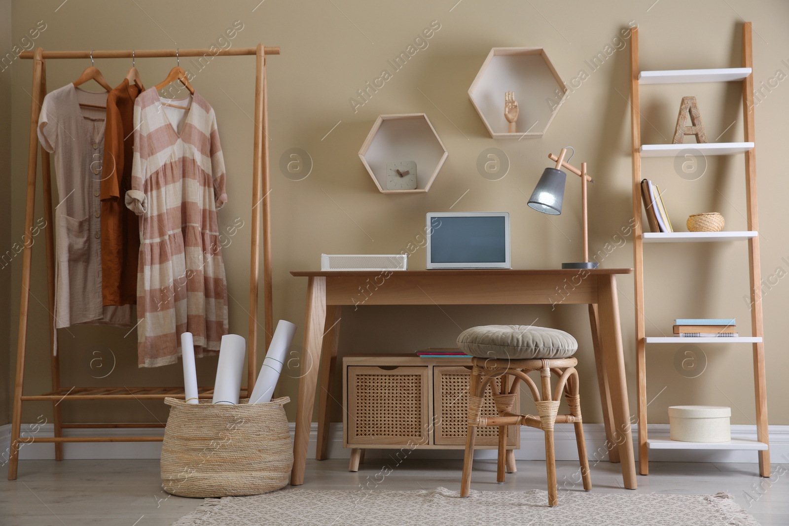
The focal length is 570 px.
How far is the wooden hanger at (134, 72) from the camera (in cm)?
222.3
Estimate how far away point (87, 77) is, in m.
2.26
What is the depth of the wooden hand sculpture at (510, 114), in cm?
236.3
